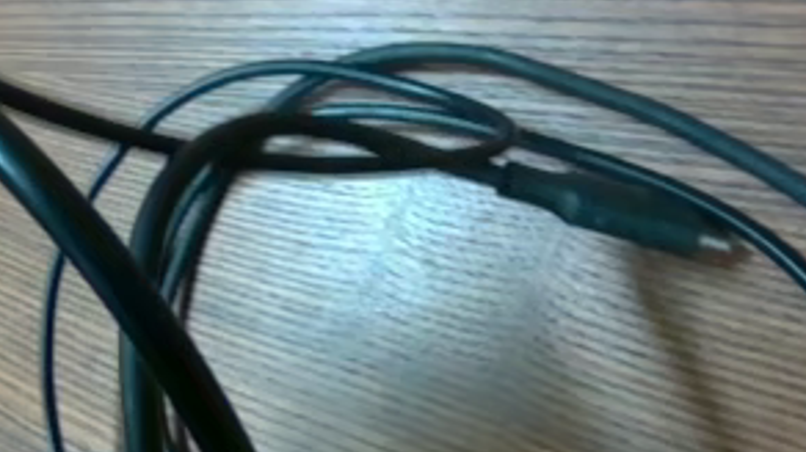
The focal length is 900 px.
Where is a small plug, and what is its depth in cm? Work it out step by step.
Pixel: (603, 205)
Edge pixels: (502, 176), (733, 242)
Size in pixels = √((733 - 502)² + (242 - 176)²) = 240 px
Real size ≈ 4.4 cm
Depth = focal length · real size / size in pixels = 900 · 4.4 / 240 = 16.5 cm
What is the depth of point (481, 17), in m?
0.187
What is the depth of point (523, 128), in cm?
17.8
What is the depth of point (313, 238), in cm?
20.4
